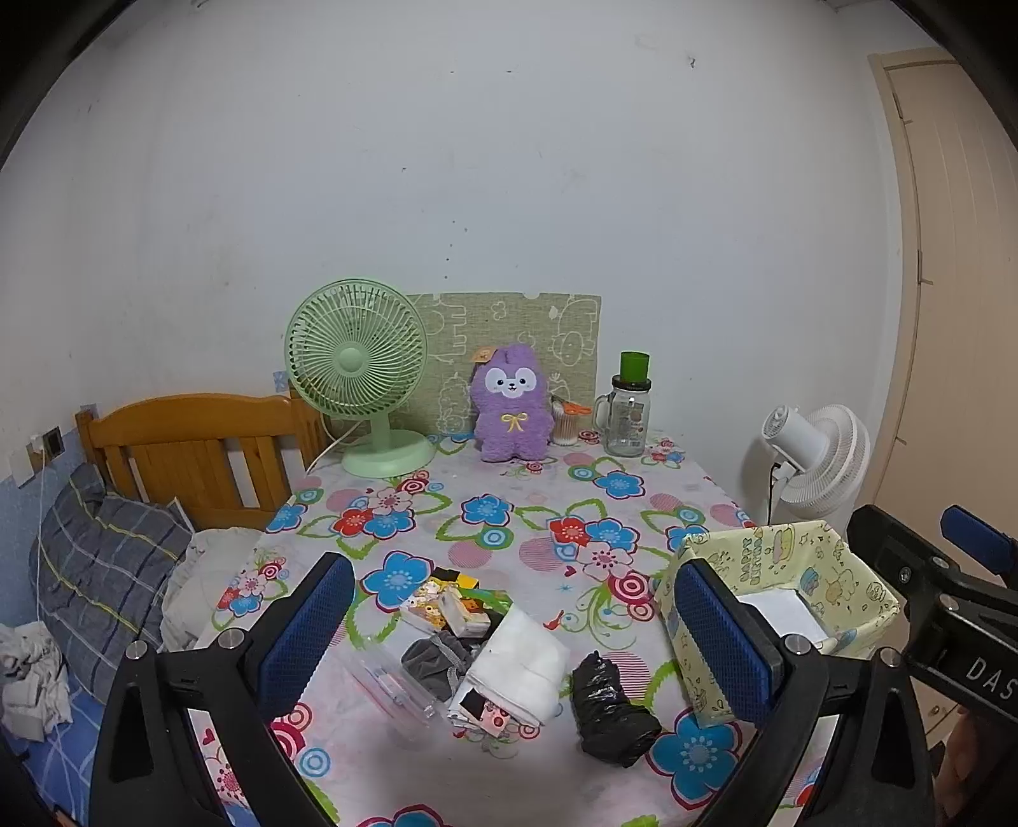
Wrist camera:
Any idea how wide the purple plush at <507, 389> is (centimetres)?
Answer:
12.4 centimetres
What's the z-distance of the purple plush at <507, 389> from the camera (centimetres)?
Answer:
68.0 centimetres
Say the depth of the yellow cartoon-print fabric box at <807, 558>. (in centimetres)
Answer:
33.5 centimetres
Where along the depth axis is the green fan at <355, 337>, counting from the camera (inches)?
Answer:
19.5 inches
